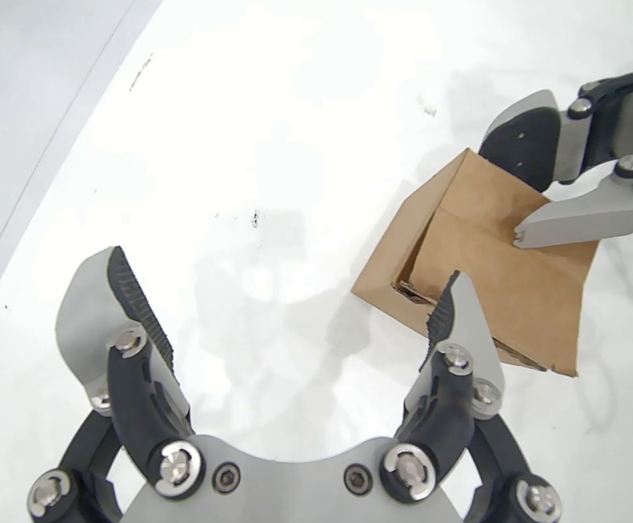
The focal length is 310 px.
> Estimate the camera's range to the point at [285, 85].
Approximately 23.5 centimeters.
> Estimate the camera's range to the point at [54, 16].
Approximately 93.3 centimeters.
> Estimate the camera's range to the point at [348, 159].
Approximately 23.2 centimeters.
> Estimate the camera's range to the point at [588, 160].
Approximately 16.2 centimeters.
